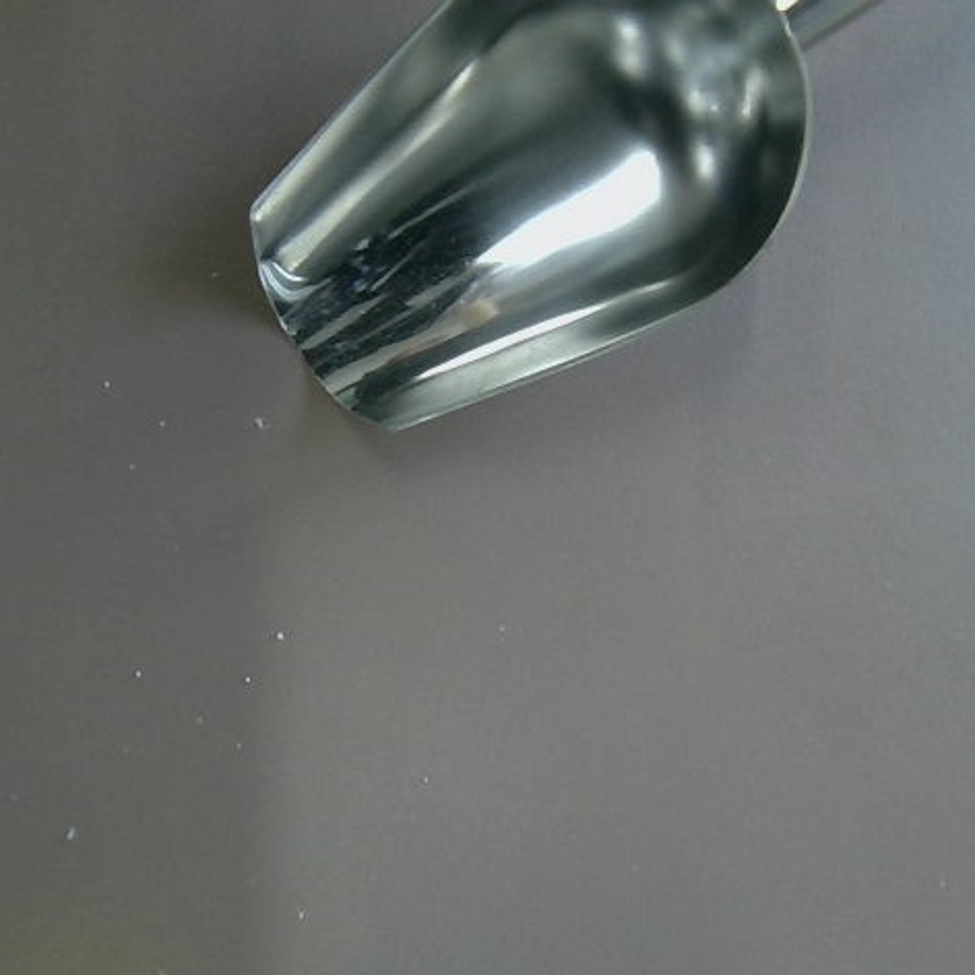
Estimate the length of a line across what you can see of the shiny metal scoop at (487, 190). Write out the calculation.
Actual size ≈ 14.5 cm
Edges: (262, 281), (799, 66)
Size in the image = √((799 − 262)² + (281 − 66)²) = 578 px
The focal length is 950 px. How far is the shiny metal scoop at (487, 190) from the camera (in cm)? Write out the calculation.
Depth = focal length × actual size ÷ size in the image = 950 × 14.5 ÷ 578 = 23.8 cm
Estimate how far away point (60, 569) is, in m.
0.28
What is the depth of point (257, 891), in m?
0.29
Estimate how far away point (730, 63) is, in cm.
23.5
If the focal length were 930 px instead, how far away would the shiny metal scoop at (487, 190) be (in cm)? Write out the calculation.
Depth = focal length × actual size ÷ size in the image = 930 × 14.5 ÷ 578 = 23.3 cm
